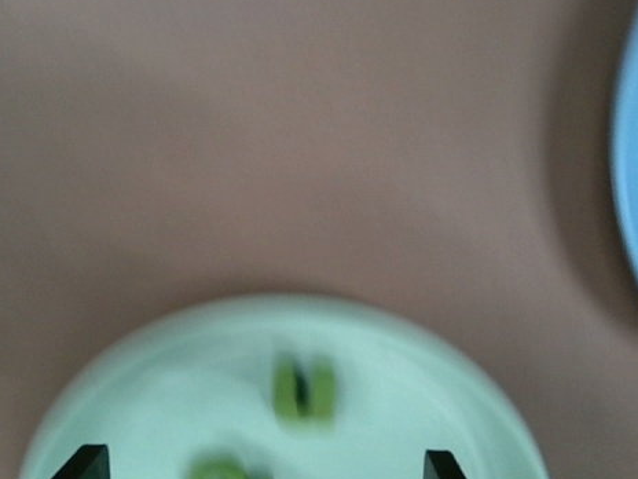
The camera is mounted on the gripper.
Input: distance from the surface at (x=497, y=321) to the green plate at (x=106, y=392)?
1) 15cm
2) 8cm
3) 5cm
Output: 1) 15cm
Input: How far off is the surface at (x=542, y=146) from the surface at (x=472, y=241)?
1) 4cm
2) 7cm
3) 13cm
Output: 1) 4cm
Input: From the camera, how far is the surface at (x=497, y=321)?
1) 82cm
2) 20cm
3) 41cm
Output: 2) 20cm
